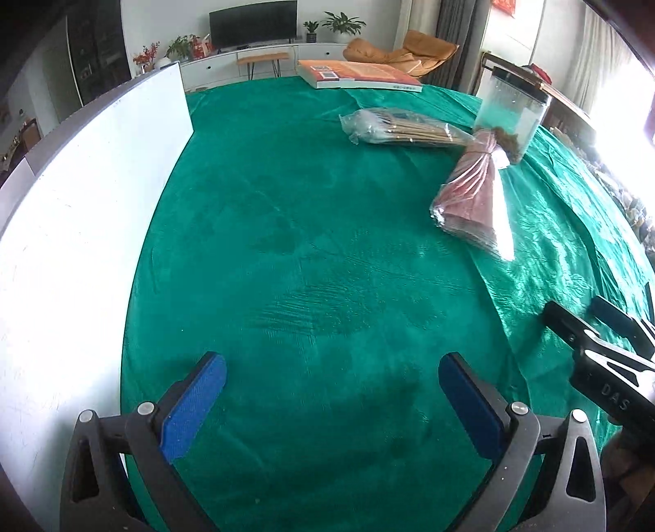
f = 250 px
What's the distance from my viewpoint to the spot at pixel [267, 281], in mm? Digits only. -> 135
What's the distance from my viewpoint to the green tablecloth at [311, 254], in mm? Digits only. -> 146
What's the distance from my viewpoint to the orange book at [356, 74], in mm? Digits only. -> 327
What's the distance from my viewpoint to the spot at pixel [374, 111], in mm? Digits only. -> 199
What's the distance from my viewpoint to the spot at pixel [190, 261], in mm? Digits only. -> 139
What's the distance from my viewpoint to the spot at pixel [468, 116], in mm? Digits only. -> 320
